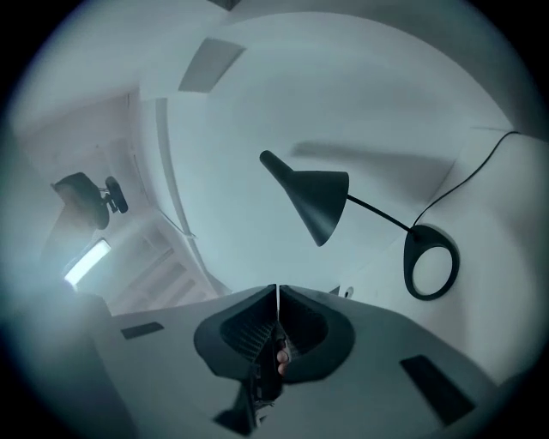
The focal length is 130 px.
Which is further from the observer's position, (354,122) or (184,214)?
(184,214)

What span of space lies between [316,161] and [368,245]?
1.113ft

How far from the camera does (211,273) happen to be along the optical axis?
1.80 meters

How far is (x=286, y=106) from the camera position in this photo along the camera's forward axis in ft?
0.97

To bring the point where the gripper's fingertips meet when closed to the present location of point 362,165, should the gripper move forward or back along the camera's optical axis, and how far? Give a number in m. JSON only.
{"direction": "forward", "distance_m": 0.189}

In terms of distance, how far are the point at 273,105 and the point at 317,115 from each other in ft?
0.46

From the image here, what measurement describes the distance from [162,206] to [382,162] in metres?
1.80

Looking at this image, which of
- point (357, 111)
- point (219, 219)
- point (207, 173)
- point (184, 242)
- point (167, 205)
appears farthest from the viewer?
point (184, 242)

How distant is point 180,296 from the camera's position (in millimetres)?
2953

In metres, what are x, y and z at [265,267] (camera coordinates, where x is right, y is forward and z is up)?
(-0.088, 0.823, -0.299)

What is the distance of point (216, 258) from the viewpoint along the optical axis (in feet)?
4.04

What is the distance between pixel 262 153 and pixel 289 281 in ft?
2.45

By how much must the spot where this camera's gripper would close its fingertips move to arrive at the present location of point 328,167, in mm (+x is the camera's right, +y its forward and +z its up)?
(149, 239, 209)

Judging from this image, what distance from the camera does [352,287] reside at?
1.472 feet

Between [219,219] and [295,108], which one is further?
[219,219]

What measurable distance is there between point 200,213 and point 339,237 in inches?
35.77

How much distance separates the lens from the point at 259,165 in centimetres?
44.6

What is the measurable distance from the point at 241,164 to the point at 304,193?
0.38 metres

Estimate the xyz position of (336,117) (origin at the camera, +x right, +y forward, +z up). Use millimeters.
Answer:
(147, 260, 266)

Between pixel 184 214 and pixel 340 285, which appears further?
pixel 184 214

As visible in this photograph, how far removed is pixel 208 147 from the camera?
0.50 meters

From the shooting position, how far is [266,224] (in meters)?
0.59

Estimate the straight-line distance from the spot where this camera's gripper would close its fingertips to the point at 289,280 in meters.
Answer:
0.75

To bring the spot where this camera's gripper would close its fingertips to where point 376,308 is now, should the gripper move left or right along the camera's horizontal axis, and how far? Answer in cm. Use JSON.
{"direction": "right", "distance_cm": 6.4}

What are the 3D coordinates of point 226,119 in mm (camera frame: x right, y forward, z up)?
(-194, 392, 383)

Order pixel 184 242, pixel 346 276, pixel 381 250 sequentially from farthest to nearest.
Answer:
pixel 184 242
pixel 346 276
pixel 381 250

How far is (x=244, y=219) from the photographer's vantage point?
25.80 inches
